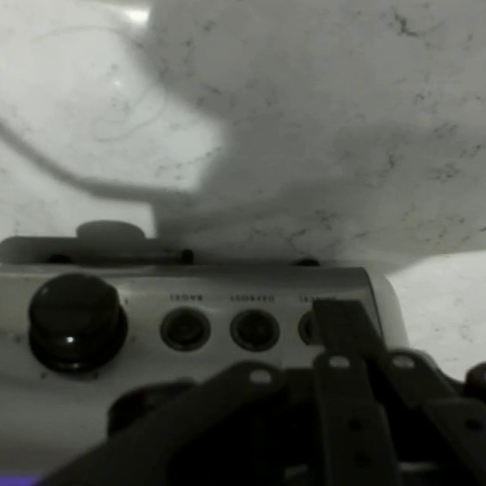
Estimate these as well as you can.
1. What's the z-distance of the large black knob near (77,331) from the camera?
around 16.6 centimetres
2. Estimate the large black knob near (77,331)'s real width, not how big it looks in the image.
around 2.9 centimetres
